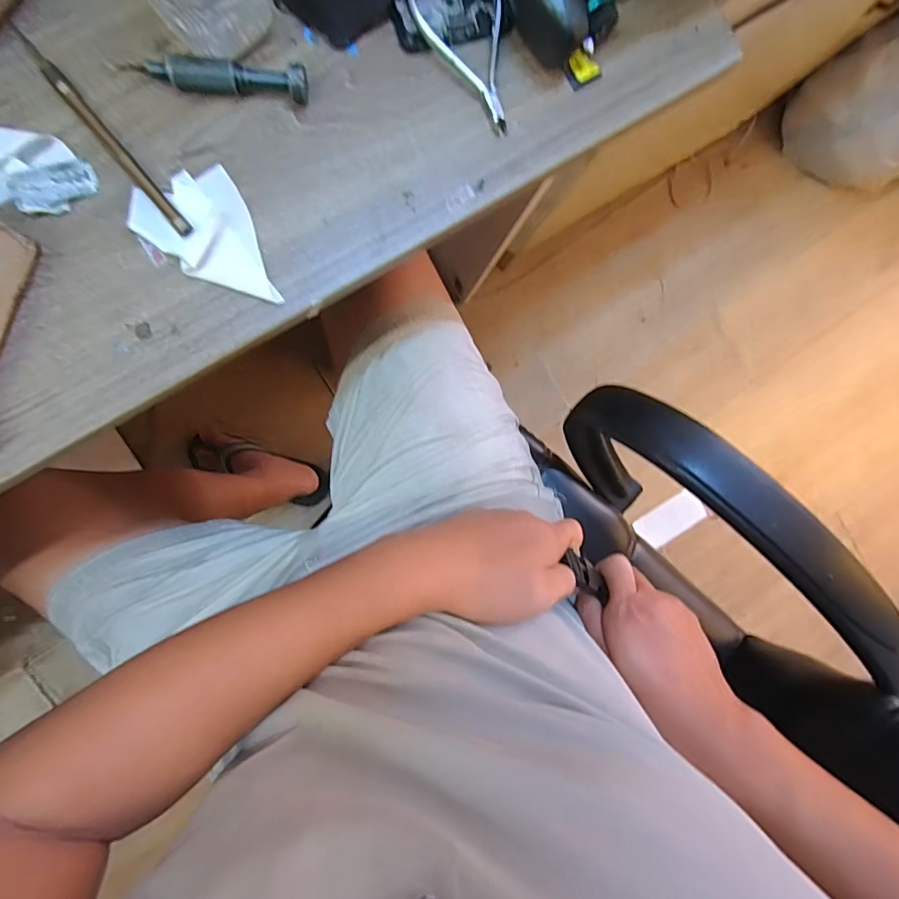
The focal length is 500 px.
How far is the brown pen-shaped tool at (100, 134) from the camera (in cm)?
27.8
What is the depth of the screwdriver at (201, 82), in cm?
28.1
